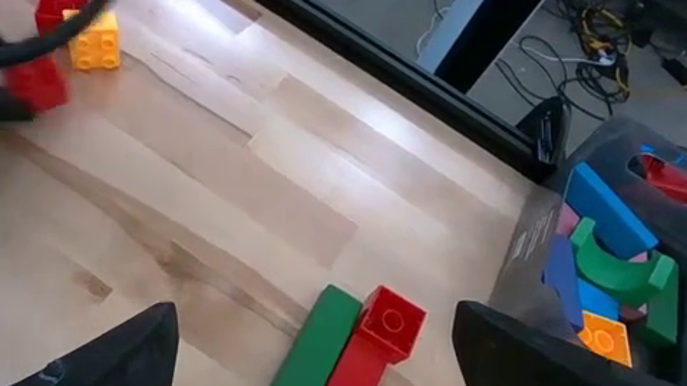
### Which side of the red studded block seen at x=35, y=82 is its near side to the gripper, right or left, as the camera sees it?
Right.

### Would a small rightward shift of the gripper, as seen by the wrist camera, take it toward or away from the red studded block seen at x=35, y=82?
Away from.

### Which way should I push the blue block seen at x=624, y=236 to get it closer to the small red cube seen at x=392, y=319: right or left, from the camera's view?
Left.

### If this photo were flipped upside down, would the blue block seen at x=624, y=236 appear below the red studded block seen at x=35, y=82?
No.

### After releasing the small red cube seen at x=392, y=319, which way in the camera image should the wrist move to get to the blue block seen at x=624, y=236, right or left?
Right.

